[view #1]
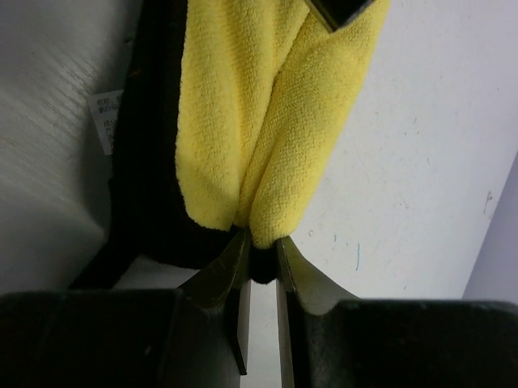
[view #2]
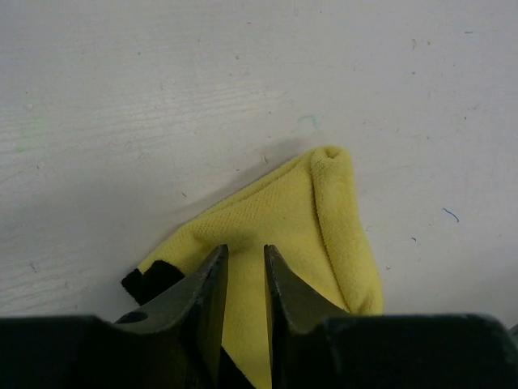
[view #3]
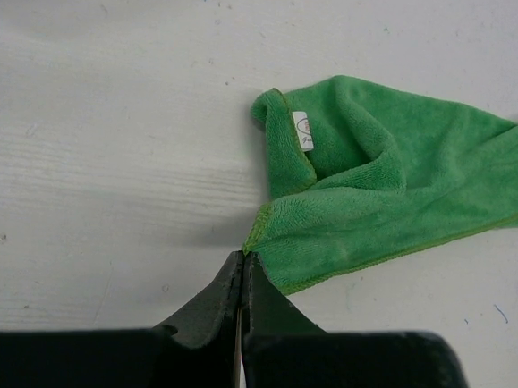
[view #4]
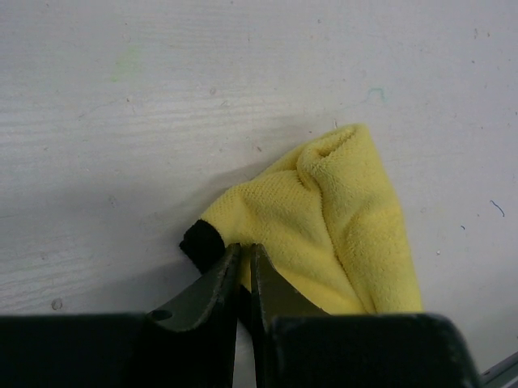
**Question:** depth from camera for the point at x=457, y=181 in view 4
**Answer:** Close to 22.7 centimeters.

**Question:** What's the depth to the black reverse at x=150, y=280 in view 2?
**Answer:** 14.8 centimeters or so.

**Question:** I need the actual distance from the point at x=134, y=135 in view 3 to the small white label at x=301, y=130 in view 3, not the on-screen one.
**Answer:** Just about 10.9 centimeters.

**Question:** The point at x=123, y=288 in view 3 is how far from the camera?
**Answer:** Depth: 20.7 centimeters.

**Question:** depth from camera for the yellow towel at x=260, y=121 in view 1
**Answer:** Its depth is about 13.7 centimeters.

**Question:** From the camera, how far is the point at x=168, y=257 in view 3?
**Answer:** Estimated at 21.8 centimeters.

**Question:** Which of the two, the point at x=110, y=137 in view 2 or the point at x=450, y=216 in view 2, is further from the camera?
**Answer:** The point at x=450, y=216 in view 2 is deeper.

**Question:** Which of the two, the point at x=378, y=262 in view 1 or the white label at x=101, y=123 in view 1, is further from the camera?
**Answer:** The point at x=378, y=262 in view 1 is farther.

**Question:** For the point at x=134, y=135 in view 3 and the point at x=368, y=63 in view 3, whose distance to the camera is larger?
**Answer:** Probably the point at x=368, y=63 in view 3.

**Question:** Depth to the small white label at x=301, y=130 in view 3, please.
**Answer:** Roughly 24.0 centimeters from the viewpoint.

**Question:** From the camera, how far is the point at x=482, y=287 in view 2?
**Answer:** I'd say 27.8 centimeters.

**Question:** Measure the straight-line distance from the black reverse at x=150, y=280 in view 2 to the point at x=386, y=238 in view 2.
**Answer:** Somewhere around 16.1 centimeters.

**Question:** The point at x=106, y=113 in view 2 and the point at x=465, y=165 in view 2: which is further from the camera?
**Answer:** That would be the point at x=465, y=165 in view 2.

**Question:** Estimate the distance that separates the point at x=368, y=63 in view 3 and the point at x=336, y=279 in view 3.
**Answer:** Best guess: 17.8 centimeters.

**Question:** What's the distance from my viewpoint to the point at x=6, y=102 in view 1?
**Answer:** Depth: 9.0 centimeters.

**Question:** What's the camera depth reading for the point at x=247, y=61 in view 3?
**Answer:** Around 25.2 centimeters.

